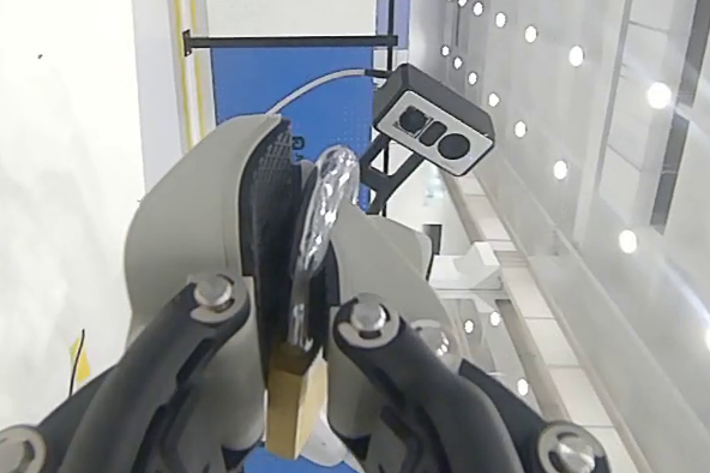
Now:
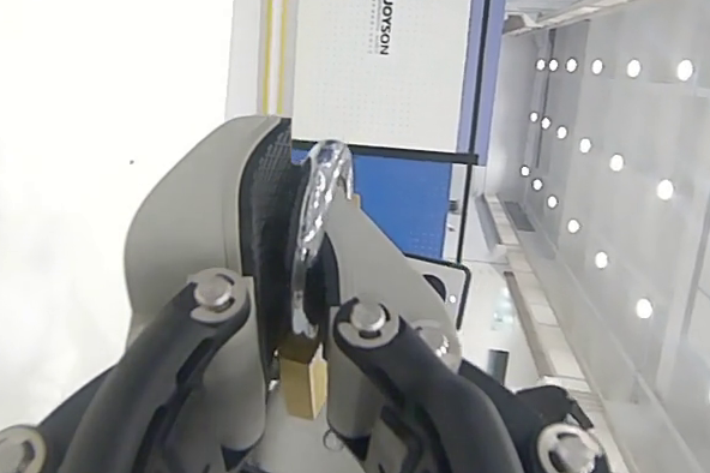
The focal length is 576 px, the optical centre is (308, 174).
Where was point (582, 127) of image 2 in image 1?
[497, 2]
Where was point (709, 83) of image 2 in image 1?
out of view
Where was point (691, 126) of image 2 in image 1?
out of view
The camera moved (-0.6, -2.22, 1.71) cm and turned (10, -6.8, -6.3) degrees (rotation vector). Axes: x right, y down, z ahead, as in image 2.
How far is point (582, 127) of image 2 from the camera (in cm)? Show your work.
Match in image 1: (497, 2)
Lens distortion: small
Corrected for the turn = (497, 2) rotated by (-10, 6.8, 6.3) degrees = (581, 127)
Disparity in x = 581 - 582 = -1 px, too small to triangulate
Depth by eye ~ 675.7 cm
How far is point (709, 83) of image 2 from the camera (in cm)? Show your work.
Match in image 1: out of view, so can't triangulate
Depth by eye ~ 497.4 cm
